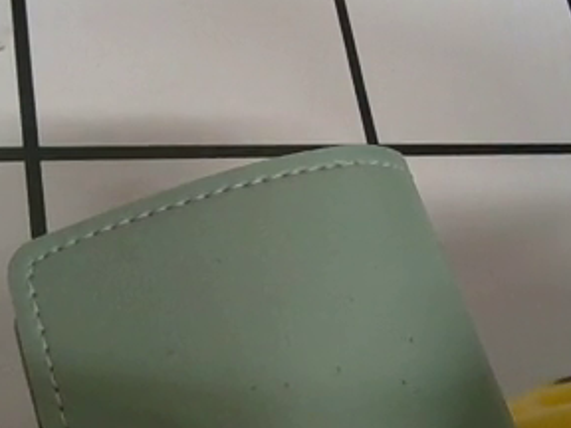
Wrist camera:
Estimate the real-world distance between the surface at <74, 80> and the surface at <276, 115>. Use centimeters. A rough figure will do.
about 6 cm
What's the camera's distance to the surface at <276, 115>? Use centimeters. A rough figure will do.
about 23 cm
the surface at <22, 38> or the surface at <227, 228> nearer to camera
the surface at <227, 228>
